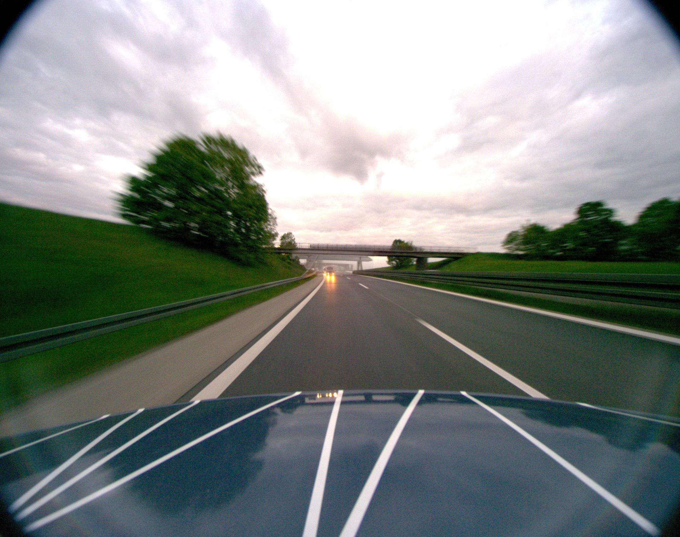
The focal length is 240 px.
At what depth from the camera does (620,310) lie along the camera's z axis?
22.6 feet

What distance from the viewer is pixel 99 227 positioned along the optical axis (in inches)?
601

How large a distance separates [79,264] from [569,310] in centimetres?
1848

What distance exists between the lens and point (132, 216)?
20918 mm

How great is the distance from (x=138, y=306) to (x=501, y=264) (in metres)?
45.3

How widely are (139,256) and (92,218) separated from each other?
913 cm

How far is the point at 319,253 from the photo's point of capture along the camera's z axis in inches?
2389

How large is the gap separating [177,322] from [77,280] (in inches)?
194

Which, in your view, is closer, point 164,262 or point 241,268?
point 164,262

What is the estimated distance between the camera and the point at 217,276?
1736cm

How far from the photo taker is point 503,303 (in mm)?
10449

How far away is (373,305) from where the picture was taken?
10.5m

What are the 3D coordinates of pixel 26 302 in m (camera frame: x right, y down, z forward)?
(-8.50, 0.86, 6.45)

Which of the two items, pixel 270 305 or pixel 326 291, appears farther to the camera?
pixel 326 291

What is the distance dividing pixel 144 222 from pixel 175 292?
1301cm

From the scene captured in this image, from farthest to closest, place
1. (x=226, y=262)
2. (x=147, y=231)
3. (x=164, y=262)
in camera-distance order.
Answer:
(x=226, y=262) > (x=147, y=231) > (x=164, y=262)

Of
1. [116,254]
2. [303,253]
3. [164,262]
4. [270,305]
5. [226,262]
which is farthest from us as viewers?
[303,253]

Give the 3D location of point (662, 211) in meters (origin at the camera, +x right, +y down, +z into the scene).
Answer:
(76.76, -14.31, 57.06)

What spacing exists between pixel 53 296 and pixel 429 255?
58.7 metres

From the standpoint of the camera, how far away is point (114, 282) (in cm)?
964

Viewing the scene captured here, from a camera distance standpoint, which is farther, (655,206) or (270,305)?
(655,206)

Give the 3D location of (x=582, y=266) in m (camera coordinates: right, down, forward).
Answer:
(26.06, -0.51, 25.83)

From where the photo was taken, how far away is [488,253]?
182ft
